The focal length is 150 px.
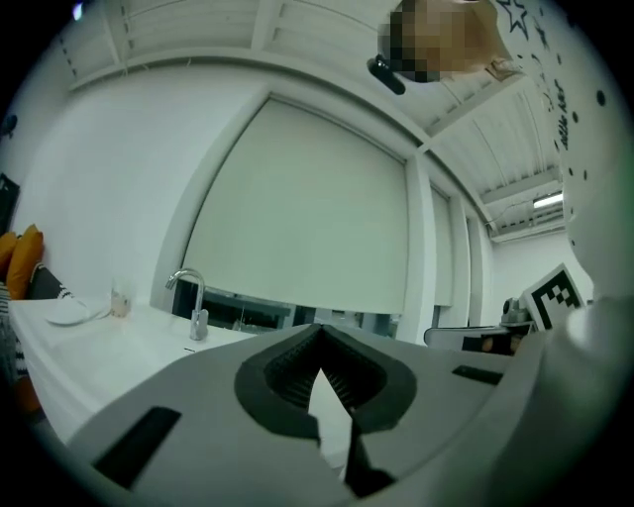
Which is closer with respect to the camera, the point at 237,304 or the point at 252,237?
the point at 252,237

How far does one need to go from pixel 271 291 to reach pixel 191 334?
1.401 feet

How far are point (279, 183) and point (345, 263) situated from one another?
2.125 ft

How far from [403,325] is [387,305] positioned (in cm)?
24.8

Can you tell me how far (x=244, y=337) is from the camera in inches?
20.57

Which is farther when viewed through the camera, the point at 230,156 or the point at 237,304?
the point at 237,304

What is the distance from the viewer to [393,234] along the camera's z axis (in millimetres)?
1147

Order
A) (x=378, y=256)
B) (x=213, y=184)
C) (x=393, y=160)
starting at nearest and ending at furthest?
(x=213, y=184) → (x=378, y=256) → (x=393, y=160)

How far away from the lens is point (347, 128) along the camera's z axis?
3.759 feet

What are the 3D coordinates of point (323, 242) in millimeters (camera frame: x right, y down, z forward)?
(27, -64, 905)

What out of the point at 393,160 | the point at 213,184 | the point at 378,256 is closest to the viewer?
the point at 213,184

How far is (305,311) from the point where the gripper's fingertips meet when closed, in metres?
0.830

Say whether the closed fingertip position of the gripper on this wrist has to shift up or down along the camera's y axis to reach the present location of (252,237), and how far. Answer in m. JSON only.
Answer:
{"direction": "up", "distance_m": 0.137}

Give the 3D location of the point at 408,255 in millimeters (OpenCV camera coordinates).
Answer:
(775, 29, 1180)

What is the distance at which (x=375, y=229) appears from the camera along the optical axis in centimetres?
107.8

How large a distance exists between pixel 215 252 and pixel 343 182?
94.1 centimetres

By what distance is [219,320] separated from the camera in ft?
3.535

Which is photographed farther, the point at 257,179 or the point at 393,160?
the point at 393,160

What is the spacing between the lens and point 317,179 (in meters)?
0.950

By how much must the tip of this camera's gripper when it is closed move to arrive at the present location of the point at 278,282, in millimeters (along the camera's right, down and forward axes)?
(-225, 110, 672)

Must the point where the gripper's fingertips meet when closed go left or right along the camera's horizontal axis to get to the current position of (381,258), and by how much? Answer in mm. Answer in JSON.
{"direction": "right", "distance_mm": 460}

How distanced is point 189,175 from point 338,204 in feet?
2.841

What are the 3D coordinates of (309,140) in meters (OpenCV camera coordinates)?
(-0.072, -0.857, 0.977)

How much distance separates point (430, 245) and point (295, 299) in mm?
1164

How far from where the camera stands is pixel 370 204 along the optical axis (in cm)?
109.5

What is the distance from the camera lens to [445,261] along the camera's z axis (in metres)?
1.452

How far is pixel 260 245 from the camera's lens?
77.1cm
